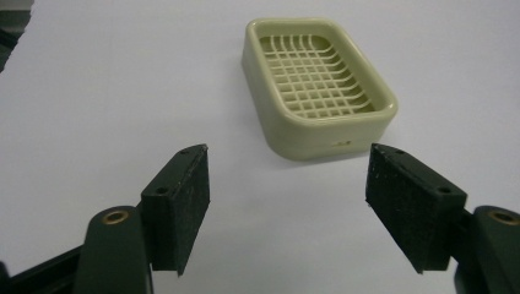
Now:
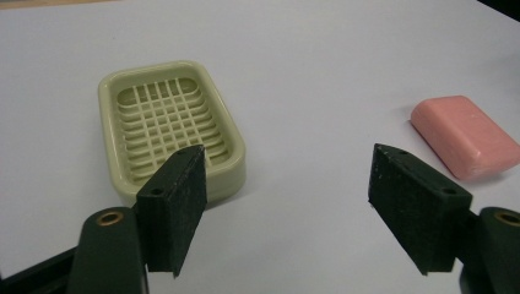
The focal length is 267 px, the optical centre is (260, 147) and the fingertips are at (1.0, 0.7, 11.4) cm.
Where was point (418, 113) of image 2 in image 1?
out of view
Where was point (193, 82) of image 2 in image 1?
[325, 41]
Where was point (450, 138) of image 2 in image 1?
out of view
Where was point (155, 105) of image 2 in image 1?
[292, 57]
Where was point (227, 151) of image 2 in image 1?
[371, 105]
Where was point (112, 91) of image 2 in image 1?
[255, 35]
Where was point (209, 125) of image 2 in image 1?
[347, 80]
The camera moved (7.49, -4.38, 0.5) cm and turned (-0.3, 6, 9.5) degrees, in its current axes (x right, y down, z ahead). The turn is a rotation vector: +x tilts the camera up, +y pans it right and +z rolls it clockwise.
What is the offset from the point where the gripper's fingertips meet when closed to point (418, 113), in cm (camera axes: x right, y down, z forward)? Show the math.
In image 1: out of view, so can't triangulate
Estimated depth ≈ 24.1 cm
Right of the camera = (x - centre x) · depth / focal length = (418 - 260) · 24.1 / 267 = 14.3 cm
Down from the camera = (y - centre y) · depth / focal length = (113 - 147) · 24.1 / 267 = -3.1 cm
From the fingertips = (right, down, depth) - fingertips = (14.3, -3.1, 24.1) - (1.0, 0.7, 11.4) = (13.3, -3.8, 12.7) cm
Between the fingers? no
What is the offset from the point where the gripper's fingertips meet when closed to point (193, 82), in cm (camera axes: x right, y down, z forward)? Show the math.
In image 1: (325, 41)
Lens distortion: small
Without the rotation = (325, 41) rotated by (0.3, -6, -9.5) degrees = (278, 34)
Shift in x = 278 - 193 = 85 px
Pixels from centre = 278 - 260 = 18 px
Depth = (focal length · move right - pixels from centre · move ahead) / shift = (267 · 7.49 - 18 · 0.5) / 85 = (1999.83 - 9) / 85 = 1990.83 / 85 = 23.4 cm
Right of the camera = (x - centre x) · depth / focal length = (193 - 260) · 23.4 / 267 = -5.9 cm
Down from the camera = (y - centre y) · depth / focal length = (82 - 147) · 23.4 / 267 = -5.7 cm
From the fingertips = (right, down, depth) - fingertips = (-5.9, -5.7, 23.4) - (1.0, 0.7, 11.4) = (-6.9, -6.4, 12.0) cm
Between the fingers? no
